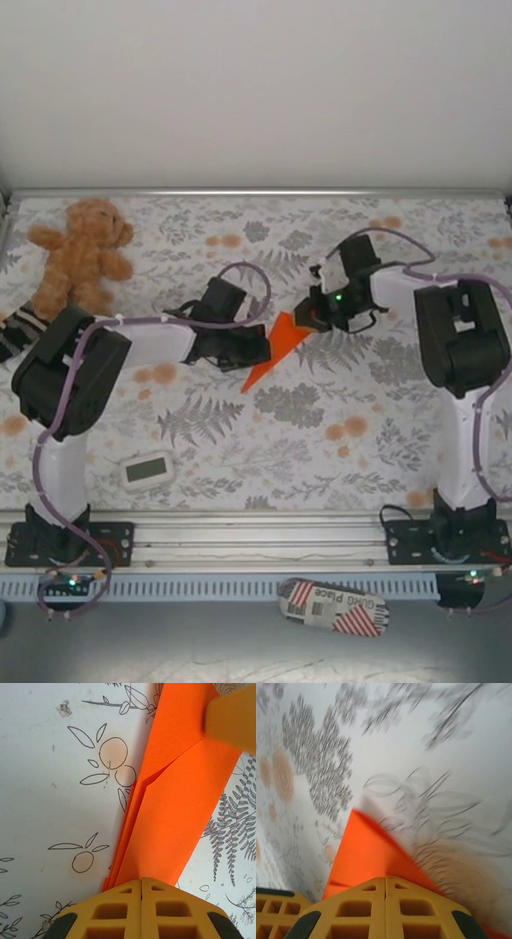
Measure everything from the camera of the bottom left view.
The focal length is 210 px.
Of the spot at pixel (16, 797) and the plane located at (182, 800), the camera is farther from the plane located at (182, 800).
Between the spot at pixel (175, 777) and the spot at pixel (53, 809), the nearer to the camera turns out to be the spot at pixel (53, 809).
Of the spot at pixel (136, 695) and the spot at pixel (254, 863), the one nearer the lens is the spot at pixel (136, 695).
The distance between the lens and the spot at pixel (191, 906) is 66 millimetres.
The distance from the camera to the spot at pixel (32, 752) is 64 millimetres.
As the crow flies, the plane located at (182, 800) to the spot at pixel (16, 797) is 69 millimetres.
